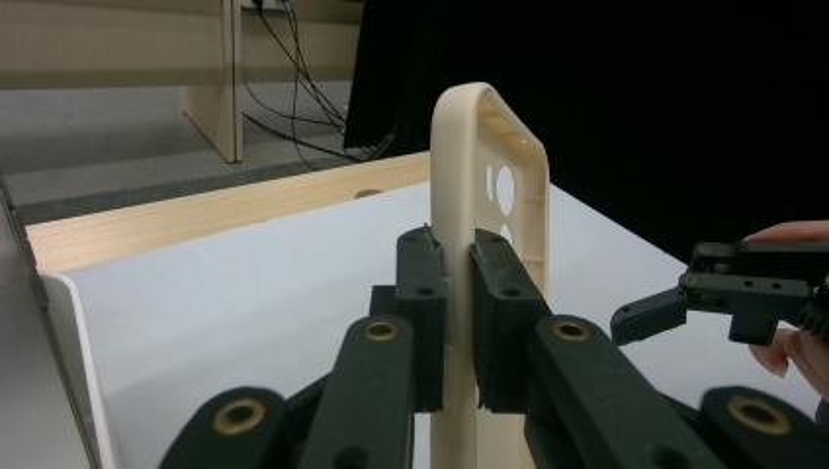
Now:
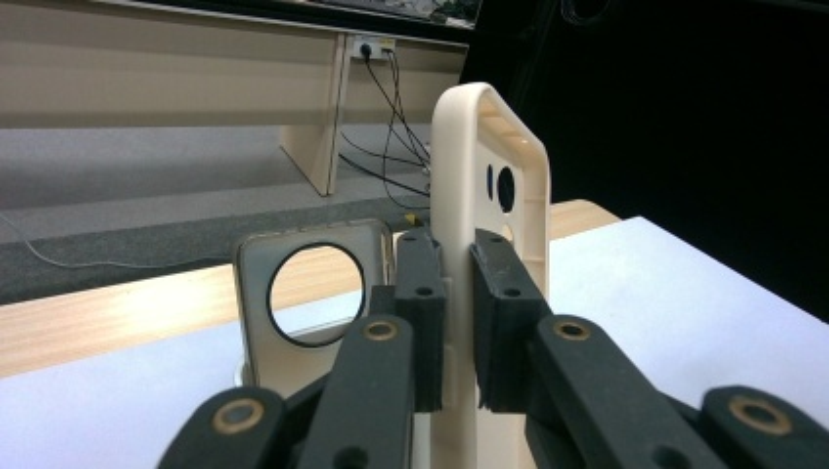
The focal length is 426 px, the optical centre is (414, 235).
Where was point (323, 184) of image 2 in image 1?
[230, 151]
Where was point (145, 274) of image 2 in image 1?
hidden
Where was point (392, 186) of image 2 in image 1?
[306, 149]
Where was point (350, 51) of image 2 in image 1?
[240, 1]
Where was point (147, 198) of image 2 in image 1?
[17, 174]
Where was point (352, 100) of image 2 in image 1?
[249, 56]
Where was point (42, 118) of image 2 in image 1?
out of view
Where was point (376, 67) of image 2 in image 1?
[271, 18]
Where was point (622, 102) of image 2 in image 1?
[521, 49]
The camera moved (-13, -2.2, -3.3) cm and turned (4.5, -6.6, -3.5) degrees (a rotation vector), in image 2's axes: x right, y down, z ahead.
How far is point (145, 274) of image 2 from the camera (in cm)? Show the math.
Same point in image 1: hidden, so can't triangulate
Depth ~ 126.9 cm
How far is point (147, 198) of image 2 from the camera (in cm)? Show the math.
Same point in image 1: (17, 174)
Lens distortion: small
Without the rotation = (17, 174) rotated by (-4.5, 6.6, 3.5) degrees = (106, 192)
Disparity in x = 106 - 147 = -41 px
Pixels from centre = 106 - 414 = -308 px
Depth = (focal length * move right - pixels from centre * move ahead) / disparity = (426 * (-13) - (-308) * (-3.3)) / (-41) = (-5538 - 1016.4) / (-41) = -6554.4 / (-41) = 159.9 cm
